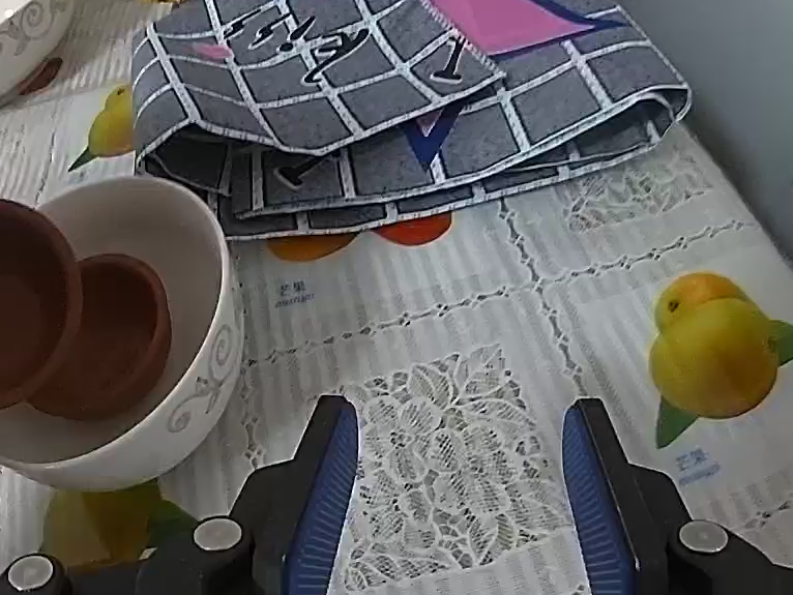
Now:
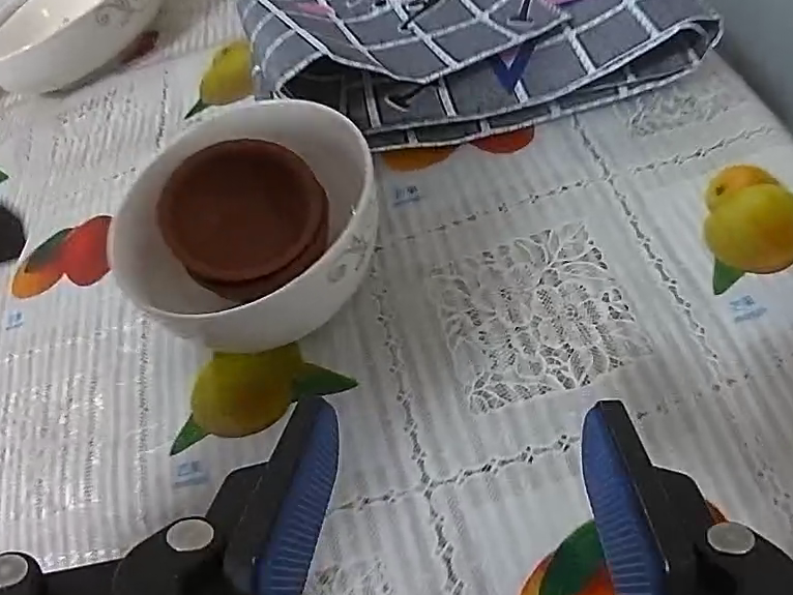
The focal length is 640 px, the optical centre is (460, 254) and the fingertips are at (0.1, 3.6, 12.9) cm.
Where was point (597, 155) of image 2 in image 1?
[526, 254]
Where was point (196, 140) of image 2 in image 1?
[44, 219]
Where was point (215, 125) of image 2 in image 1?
[75, 199]
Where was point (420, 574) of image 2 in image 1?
out of view
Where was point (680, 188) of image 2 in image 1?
[624, 301]
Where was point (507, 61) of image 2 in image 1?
[425, 129]
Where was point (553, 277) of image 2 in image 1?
[457, 419]
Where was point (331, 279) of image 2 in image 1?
[172, 430]
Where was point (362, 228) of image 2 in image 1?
[212, 364]
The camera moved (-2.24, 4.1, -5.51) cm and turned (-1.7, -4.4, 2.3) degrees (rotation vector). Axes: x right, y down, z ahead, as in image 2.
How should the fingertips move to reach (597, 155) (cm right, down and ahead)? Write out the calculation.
Match in image 1: (526, 254)
Lens distortion: small
Corrected for the turn = (526, 254) rotated by (1.7, 4.4, -2.3) degrees = (576, 231)
Parallax in y = 231 - 155 = 76 px
Pixels from centre = 231 - 254 = -23 px
Depth = (focal length × move down - pixels from centre × move ahead) / parallax = (640 × 4.1 - (-23) × (-5.51)) / 76 = (2624 - 126.73) / 76 = 2497.27 / 76 = 32.9 cm
Right of the camera ≈ 7.2 cm
Down from the camera ≈ -5.2 cm
Offset = (right, down, depth) - fingertips = (7.2, -5.2, 32.9) - (0.1, 3.6, 12.9) = (7.1, -8.8, 20.0) cm
If I closed now, would that point be between the fingertips? no
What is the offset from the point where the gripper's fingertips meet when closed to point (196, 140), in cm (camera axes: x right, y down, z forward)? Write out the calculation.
Match in image 1: (44, 219)
Lens distortion: too large to triangulate
Estimated depth ≈ 28.7 cm
Right of the camera ≈ -12.8 cm
Down from the camera ≈ -5.5 cm
Offset = (right, down, depth) - fingertips = (-12.8, -5.5, 28.7) - (0.1, 3.6, 12.9) = (-12.9, -9.1, 15.8) cm
If I closed now, would that point be between the fingertips? no
